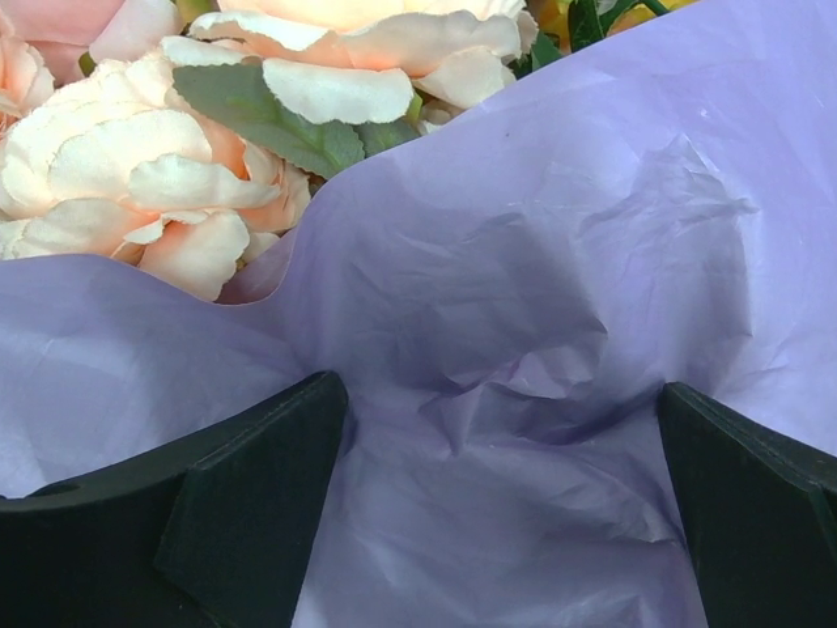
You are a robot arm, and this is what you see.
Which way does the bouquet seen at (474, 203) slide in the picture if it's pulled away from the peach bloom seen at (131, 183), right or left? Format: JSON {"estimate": "right"}
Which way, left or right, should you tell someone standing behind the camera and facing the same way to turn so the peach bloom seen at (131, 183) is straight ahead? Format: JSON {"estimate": "left"}
